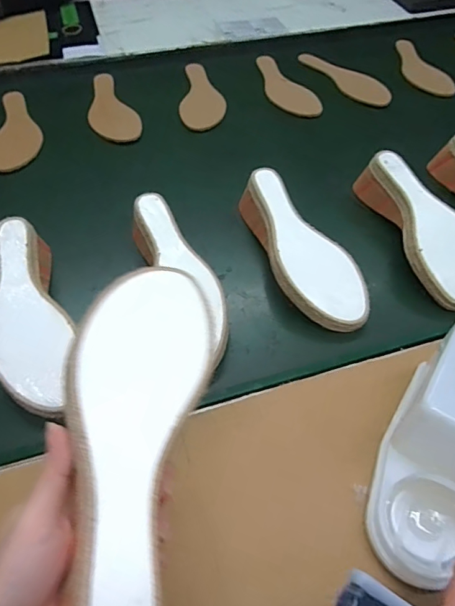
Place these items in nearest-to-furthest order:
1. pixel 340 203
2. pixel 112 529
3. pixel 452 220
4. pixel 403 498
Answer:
1. pixel 112 529
2. pixel 403 498
3. pixel 452 220
4. pixel 340 203

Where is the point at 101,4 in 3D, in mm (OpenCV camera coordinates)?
(-293, -696, 1024)

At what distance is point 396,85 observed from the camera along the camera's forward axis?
868 mm

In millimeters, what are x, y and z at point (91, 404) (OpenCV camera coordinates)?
(-77, 58, 250)

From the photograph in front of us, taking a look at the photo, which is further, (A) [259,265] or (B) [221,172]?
(B) [221,172]

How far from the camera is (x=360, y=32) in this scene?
979 mm

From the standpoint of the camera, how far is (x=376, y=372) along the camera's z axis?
446 millimetres

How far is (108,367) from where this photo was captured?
26.4 centimetres

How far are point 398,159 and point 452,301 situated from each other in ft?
0.696

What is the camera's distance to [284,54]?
91.2 centimetres

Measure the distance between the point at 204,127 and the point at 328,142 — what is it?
21.5 cm

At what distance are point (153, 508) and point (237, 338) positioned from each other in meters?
0.271

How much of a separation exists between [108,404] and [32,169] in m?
0.552

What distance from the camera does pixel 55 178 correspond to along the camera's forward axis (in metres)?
0.664

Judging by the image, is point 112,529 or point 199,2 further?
point 199,2

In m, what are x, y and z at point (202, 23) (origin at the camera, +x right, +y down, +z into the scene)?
(-0.055, -0.624, 0.984)

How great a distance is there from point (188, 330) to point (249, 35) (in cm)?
89.9

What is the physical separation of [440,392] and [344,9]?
3.449ft

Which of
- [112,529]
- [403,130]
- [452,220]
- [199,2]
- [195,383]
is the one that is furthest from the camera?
[199,2]

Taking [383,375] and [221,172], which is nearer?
[383,375]

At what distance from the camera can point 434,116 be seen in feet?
2.620

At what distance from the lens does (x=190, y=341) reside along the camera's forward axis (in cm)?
29.5

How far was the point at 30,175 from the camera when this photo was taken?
0.668 metres
